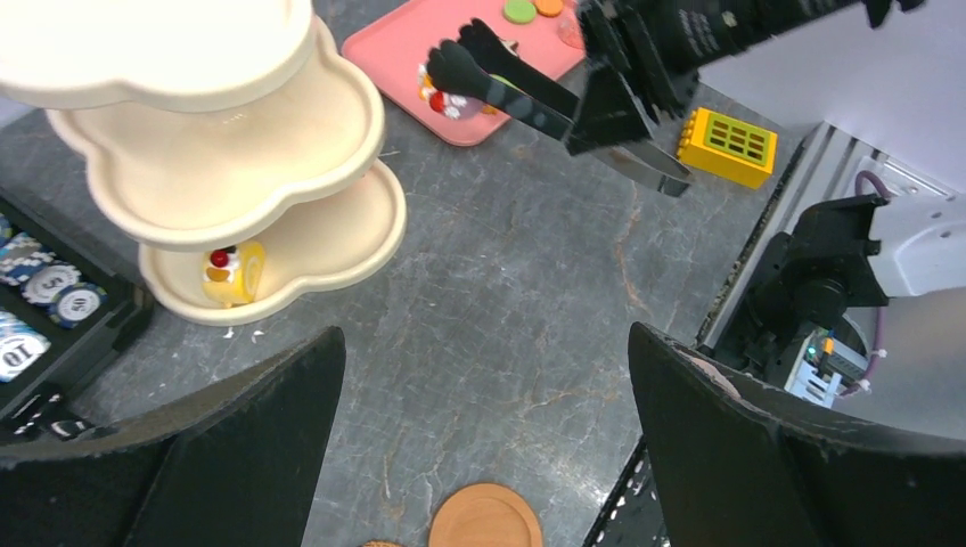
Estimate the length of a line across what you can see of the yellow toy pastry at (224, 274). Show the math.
Physical size ~ 5.1 cm
Opposite edges: (202, 274), (261, 274)
Size in pixels = 261 - 202 = 59 px
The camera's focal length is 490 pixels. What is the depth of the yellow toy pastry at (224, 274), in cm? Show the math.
Distance = focal length * physical size / size in pixels = 490 * 5.1 / 59 = 42.4 cm
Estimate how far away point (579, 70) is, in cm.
63.3
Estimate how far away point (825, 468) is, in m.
0.062
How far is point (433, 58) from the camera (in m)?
0.375
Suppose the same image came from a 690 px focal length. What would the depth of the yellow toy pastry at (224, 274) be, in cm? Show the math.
Distance = focal length * physical size / size in pixels = 690 * 5.1 / 59 = 59.6 cm
